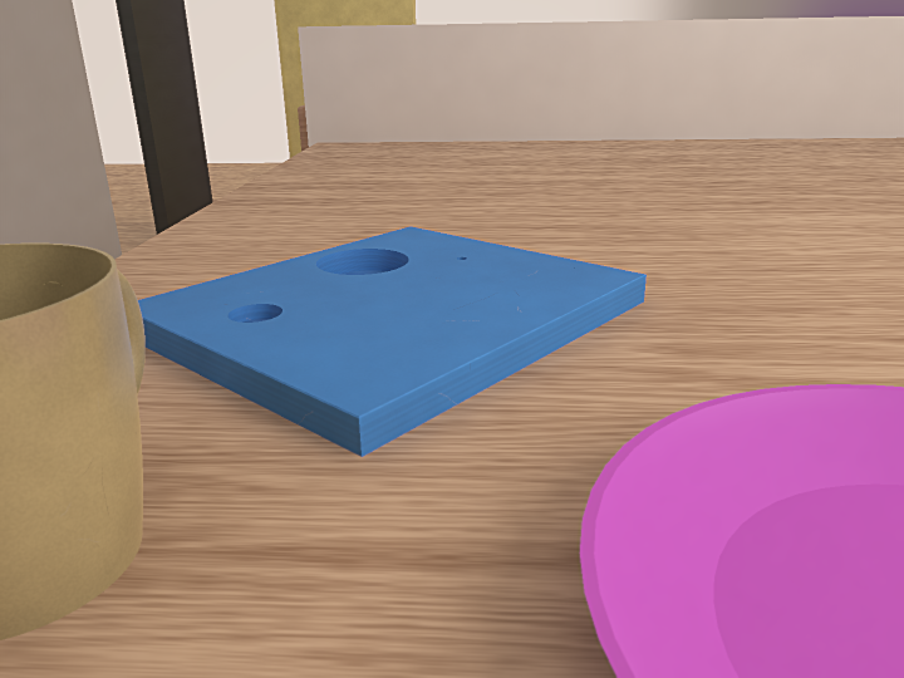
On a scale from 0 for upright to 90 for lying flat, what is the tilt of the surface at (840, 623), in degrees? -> 90°.
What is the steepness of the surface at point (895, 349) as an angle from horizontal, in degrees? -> 0°.
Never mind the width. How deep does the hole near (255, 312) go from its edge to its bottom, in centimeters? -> 0.8 centimetres.
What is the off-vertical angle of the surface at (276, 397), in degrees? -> 0°.
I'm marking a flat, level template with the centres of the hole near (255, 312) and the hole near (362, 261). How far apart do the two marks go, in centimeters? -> 8.9 centimetres.
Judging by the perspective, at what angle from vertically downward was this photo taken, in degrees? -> 67°.
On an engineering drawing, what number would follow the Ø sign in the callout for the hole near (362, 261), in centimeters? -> 5.1 centimetres.
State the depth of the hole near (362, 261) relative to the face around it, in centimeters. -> 1.3 centimetres.
